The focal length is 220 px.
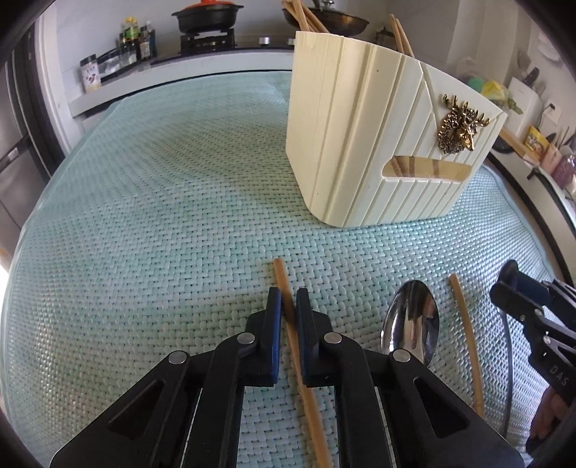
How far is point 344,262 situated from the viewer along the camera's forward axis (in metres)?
0.145

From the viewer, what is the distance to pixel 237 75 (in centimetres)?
40.0

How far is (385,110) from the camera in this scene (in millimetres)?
86

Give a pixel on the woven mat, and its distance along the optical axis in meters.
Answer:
[151, 230], 0.148 meters

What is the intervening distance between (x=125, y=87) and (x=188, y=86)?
0.641ft

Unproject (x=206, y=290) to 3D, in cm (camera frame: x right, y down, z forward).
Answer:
(-4.8, 3.2, 12.6)

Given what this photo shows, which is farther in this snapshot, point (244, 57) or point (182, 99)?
point (244, 57)

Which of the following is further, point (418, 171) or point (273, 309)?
point (418, 171)

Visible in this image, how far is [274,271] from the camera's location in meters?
0.138

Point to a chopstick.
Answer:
(288, 317)

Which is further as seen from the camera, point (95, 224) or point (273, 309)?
point (95, 224)

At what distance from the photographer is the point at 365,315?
4.86 inches

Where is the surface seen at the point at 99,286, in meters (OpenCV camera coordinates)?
(-0.135, 0.035, 0.115)

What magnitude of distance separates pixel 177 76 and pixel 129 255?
0.491 metres

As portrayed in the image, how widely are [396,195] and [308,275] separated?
0.081 meters

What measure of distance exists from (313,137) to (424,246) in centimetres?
12.4

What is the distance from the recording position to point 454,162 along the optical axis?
0.118 meters

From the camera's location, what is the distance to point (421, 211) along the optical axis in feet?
0.524

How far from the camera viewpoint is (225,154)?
0.208m
